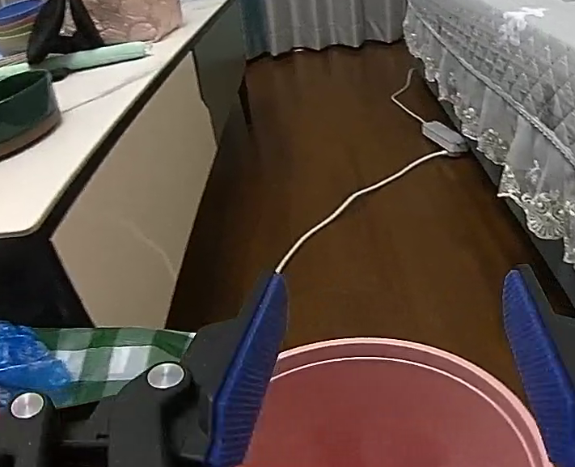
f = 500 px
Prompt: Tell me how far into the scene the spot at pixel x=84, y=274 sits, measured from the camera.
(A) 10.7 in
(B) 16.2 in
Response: (B)

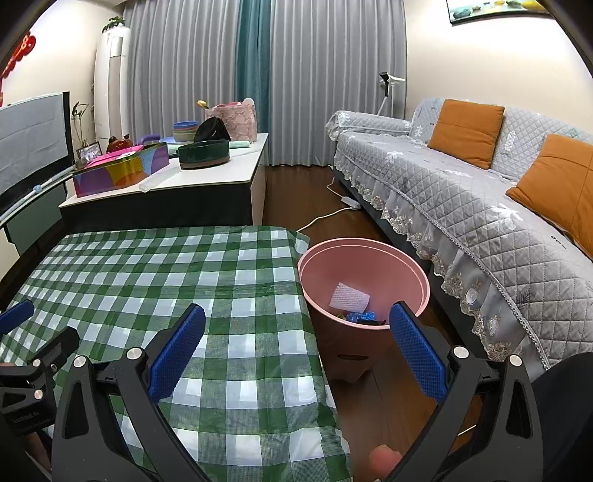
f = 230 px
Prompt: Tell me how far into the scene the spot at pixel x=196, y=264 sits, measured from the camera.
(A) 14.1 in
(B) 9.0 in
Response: (A)

